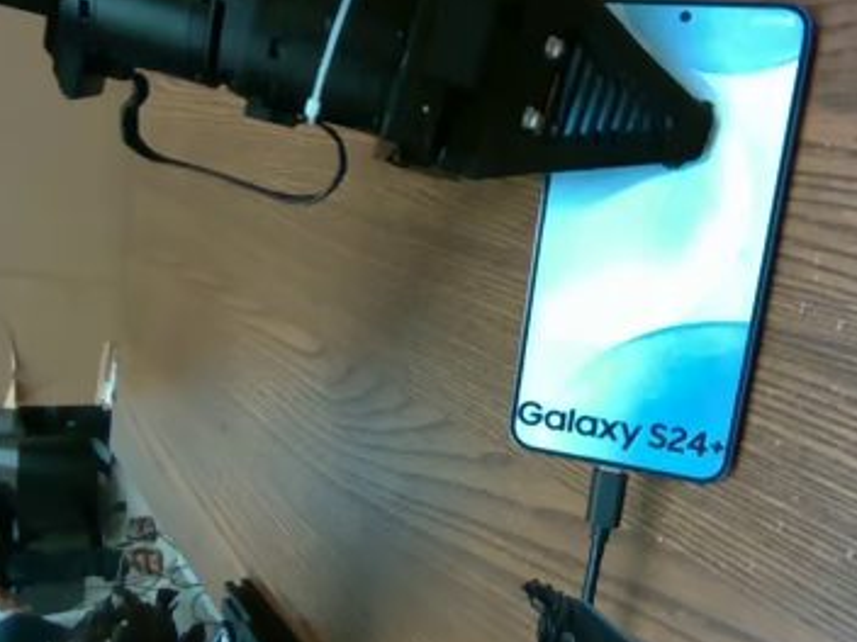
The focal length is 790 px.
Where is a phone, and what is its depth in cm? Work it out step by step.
Location: (653, 251)
Edges: (613, 466), (701, 3)
Size in pixels = sqrt((701 - 613)^2 + (466 - 3)^2) = 471 px
Actual size: about 16.4 cm
Depth = focal length * actual size / size in pixels = 790 * 16.4 / 471 = 27.5 cm
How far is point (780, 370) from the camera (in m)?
0.257
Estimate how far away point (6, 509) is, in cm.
271.0
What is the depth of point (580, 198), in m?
0.300
